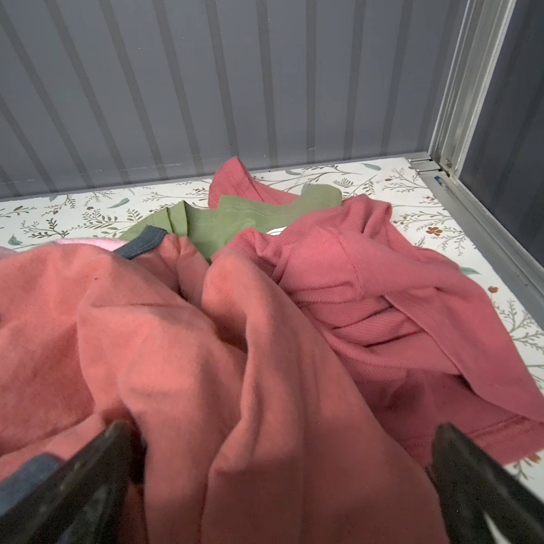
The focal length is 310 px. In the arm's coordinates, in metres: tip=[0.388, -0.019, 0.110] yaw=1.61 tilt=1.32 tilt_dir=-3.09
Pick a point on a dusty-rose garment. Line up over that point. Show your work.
Dusty-rose garment: at (3, 330)
Where the gripper would land: (289, 521)
Offset right in the image: about -0.134 m
Offset up in the image: about 0.055 m
Image right, in the arm's axes = (cos(yaw), sin(yaw)) = (cos(1.61), sin(1.61)) = (-0.039, 0.999)
Image up, in the arm's axes = (-sin(yaw), cos(yaw)) = (-0.999, -0.039)
Move = offset right * image right + offset up * image up = -0.134 * (-0.039, 0.999) + 0.055 * (-0.999, -0.039) = (-0.050, -0.136) m
Target = tip + move = (0.388, -0.019) + (-0.050, -0.136) = (0.338, -0.155) m
Length of the move = sqrt((-0.050)^2 + (-0.136)^2) = 0.145 m
Lined up to begin with (within 0.02 m)? 0.145 >= 0.02, so no
